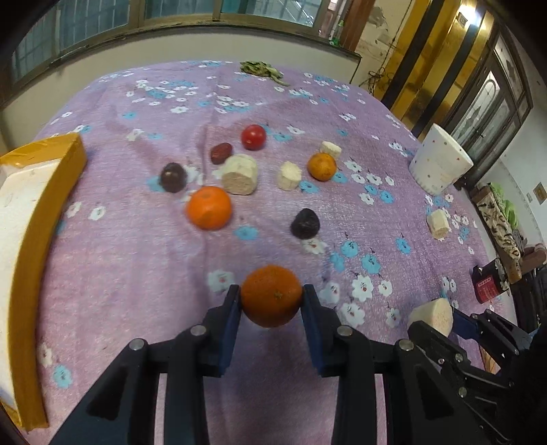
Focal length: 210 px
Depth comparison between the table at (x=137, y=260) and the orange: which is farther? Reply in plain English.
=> Seen from the camera, of the table and the orange the further one is the table.
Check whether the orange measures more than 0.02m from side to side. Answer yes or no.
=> yes
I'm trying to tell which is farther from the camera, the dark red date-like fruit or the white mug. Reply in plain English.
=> Seen from the camera, of the dark red date-like fruit and the white mug the further one is the white mug.
